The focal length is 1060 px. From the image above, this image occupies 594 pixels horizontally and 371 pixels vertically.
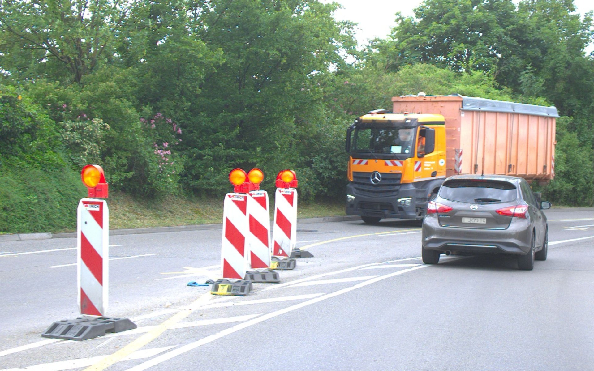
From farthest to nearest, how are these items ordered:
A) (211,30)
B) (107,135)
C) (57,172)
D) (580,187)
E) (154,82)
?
(580,187) → (211,30) → (154,82) → (107,135) → (57,172)

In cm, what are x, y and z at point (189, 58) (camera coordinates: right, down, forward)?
(-272, -317, 2741)

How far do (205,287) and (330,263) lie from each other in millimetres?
3991

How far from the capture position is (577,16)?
55.6 metres

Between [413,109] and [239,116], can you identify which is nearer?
[239,116]

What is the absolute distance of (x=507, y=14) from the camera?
166ft

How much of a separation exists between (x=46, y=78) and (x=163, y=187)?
428 centimetres

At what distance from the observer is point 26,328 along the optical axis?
9456mm

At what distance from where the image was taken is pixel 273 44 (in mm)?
29756

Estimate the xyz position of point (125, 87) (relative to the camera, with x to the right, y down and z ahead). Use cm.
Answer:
(-411, -227, 2574)

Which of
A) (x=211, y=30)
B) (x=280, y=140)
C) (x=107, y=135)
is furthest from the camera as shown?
(x=280, y=140)

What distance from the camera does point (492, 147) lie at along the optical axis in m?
32.3

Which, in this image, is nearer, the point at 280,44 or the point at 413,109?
the point at 280,44

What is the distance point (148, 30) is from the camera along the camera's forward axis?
2967cm

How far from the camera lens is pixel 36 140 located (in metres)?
22.8

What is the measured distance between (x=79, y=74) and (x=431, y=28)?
2635 centimetres

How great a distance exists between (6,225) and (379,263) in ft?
26.2

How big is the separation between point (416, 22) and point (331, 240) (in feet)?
100

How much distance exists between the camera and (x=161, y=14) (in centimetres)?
3276

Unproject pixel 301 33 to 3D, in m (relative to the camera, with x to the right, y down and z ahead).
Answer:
(0.19, -4.18, 30.14)

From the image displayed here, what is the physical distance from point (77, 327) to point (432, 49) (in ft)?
149

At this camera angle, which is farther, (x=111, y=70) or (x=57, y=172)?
(x=111, y=70)

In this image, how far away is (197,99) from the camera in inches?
1179
